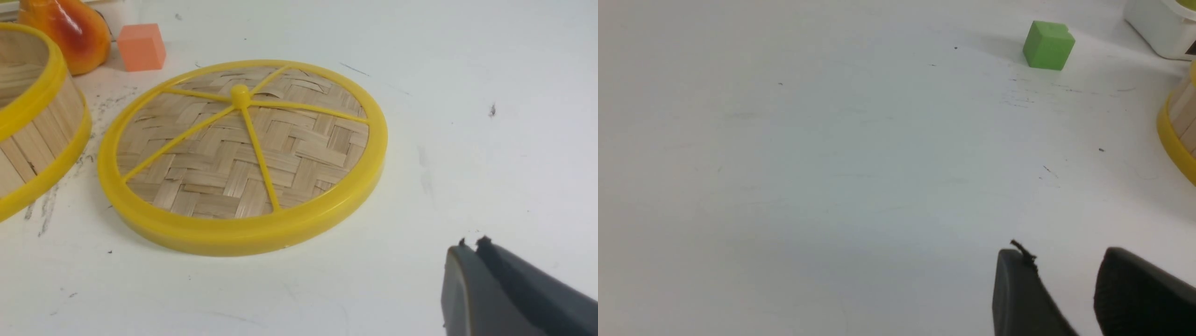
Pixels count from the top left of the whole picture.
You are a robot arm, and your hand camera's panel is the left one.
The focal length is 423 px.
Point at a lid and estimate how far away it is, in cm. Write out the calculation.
Location: (242, 154)
Edges: (99, 177), (387, 138)
Apparent size = √((387 - 99)² + (177 - 138)²) = 291 px
Actual size ≈ 21.4 cm
Distance = focal length × actual size / apparent size = 423 × 21.4 / 291 = 31.1 cm
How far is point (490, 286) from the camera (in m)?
0.09
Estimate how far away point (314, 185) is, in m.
0.28
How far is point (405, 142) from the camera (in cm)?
33.9
